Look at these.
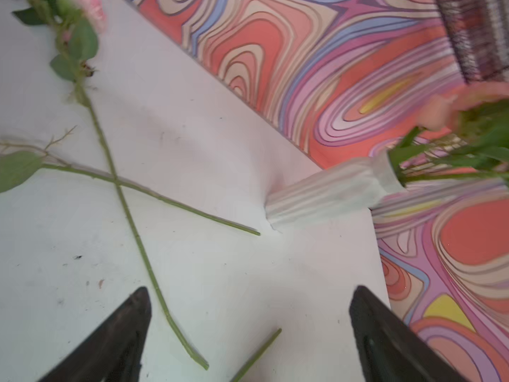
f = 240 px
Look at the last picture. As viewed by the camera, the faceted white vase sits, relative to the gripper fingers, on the right.
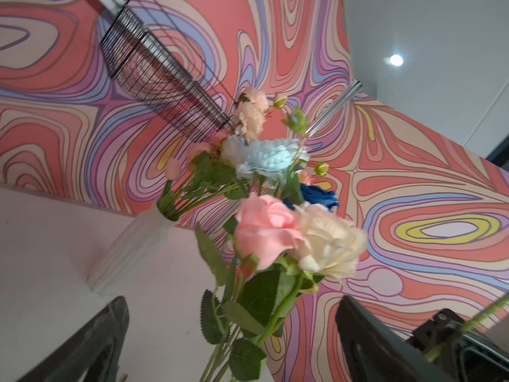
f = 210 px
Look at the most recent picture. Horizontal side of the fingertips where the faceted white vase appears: left
